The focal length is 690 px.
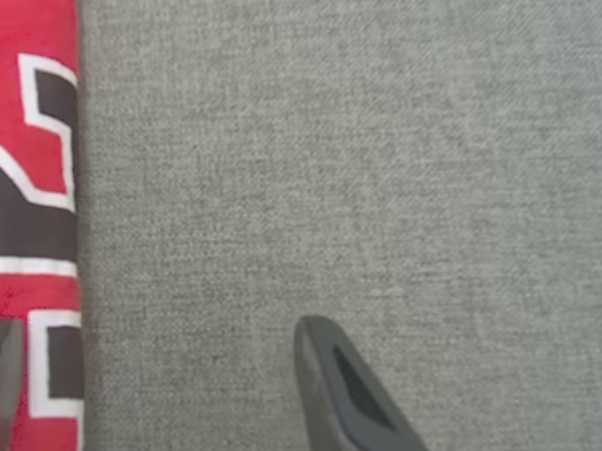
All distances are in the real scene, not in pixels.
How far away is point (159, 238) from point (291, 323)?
0.03m

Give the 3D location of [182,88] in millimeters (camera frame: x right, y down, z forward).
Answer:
(-22, -26, 129)

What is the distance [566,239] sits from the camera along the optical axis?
12.5cm

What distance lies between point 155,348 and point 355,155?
1.94 inches

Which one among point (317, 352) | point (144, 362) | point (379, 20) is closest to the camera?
point (317, 352)

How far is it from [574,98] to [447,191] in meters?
0.03

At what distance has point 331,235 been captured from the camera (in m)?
0.12

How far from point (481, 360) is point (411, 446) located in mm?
42

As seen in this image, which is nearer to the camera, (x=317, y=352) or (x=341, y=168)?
(x=317, y=352)

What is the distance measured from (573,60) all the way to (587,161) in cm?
1.9

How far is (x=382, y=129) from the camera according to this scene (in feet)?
0.42

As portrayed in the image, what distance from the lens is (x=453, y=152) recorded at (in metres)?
0.13

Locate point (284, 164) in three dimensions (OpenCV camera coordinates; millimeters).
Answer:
(-3, -11, 126)

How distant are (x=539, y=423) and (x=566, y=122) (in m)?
0.05

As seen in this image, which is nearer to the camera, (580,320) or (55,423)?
(55,423)

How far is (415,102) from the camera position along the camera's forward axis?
131 millimetres

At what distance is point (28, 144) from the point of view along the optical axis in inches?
4.10

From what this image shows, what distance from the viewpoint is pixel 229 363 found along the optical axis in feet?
0.38

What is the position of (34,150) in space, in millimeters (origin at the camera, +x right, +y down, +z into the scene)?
(-42, -12, 104)

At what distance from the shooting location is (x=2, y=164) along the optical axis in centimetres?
10.1

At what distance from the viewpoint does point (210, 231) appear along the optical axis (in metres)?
0.12

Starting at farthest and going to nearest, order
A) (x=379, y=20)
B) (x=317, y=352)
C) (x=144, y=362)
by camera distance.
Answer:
(x=379, y=20)
(x=144, y=362)
(x=317, y=352)

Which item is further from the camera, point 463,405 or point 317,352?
point 463,405
